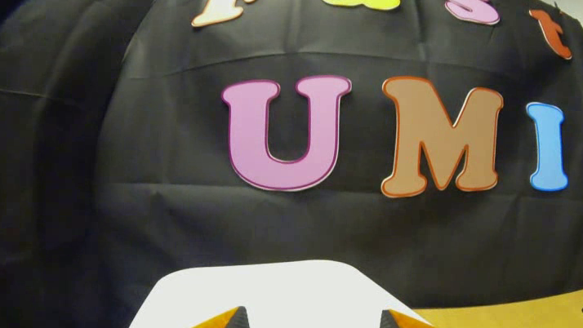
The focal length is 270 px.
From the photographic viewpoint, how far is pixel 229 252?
61.6 cm

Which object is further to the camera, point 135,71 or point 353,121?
point 135,71

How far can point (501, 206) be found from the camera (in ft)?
1.548

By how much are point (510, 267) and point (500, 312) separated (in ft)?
0.497

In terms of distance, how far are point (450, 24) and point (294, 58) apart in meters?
0.447

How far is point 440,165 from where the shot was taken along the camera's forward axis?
1.665 feet

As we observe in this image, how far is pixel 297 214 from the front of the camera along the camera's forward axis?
578mm

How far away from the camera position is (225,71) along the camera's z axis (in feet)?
2.032

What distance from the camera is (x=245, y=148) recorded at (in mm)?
602

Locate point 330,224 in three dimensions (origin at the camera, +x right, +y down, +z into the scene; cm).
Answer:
(8.7, 15.6, 56.3)

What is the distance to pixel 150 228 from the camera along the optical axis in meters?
0.638

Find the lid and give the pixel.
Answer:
[287,310]

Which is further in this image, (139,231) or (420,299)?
(139,231)

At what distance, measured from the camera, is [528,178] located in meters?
0.449

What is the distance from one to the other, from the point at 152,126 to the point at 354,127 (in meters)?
0.542

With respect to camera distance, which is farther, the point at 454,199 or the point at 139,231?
the point at 139,231

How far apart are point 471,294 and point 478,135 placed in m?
0.485

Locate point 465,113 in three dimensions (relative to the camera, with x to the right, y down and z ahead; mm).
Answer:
(395, -149, 492)
